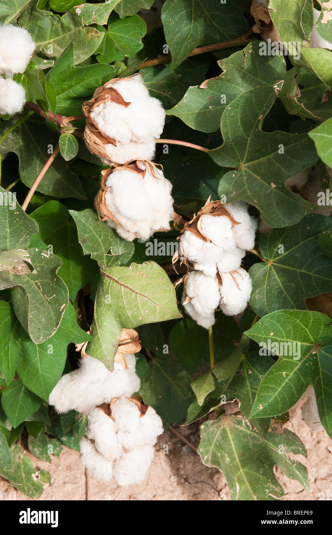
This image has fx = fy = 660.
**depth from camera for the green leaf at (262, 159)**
Maybe 574 millimetres.

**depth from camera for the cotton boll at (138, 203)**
Maybe 541 millimetres.

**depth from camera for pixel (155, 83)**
Maybe 641 millimetres.

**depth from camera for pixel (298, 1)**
Maybe 555 millimetres.

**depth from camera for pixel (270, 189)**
Maybe 569 millimetres.

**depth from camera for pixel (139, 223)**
Maybe 558 millimetres.

